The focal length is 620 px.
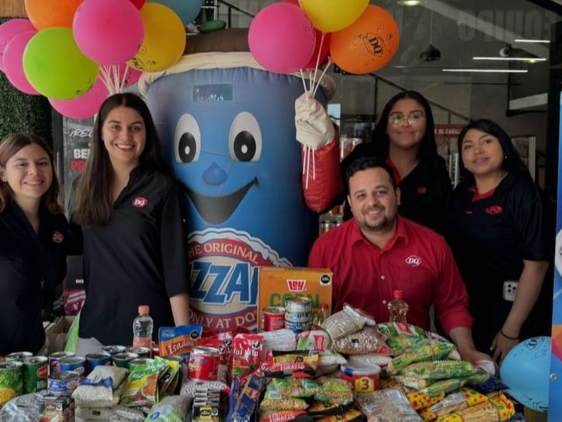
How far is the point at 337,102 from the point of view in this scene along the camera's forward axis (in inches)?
339

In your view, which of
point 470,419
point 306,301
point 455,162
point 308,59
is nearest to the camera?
point 470,419

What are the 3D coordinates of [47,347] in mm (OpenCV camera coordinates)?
(-1143, 667, 2997)

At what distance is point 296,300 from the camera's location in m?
2.08

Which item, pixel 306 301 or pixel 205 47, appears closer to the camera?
pixel 306 301

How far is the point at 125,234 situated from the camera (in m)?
2.51

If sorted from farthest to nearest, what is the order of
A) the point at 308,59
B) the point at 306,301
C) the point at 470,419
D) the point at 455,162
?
the point at 455,162 → the point at 308,59 → the point at 306,301 → the point at 470,419

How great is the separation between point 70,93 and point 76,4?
352 mm

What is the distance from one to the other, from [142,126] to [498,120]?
7.33 meters

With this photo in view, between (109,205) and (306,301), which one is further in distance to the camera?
(109,205)

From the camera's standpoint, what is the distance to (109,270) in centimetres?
252

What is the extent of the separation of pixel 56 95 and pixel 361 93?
664cm

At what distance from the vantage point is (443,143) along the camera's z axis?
8.34 meters

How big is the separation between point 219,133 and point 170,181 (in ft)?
0.96

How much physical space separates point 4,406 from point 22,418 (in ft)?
0.38

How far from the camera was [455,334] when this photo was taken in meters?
2.56

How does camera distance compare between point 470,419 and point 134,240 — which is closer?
point 470,419

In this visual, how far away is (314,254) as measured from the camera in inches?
105

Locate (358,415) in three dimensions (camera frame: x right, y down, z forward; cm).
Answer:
(20, 52, 159)

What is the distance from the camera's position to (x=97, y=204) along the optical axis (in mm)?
2495

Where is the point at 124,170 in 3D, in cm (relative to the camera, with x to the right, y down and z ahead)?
(-66, -17, 258)

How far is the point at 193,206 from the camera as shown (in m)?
2.66

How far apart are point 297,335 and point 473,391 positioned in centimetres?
54
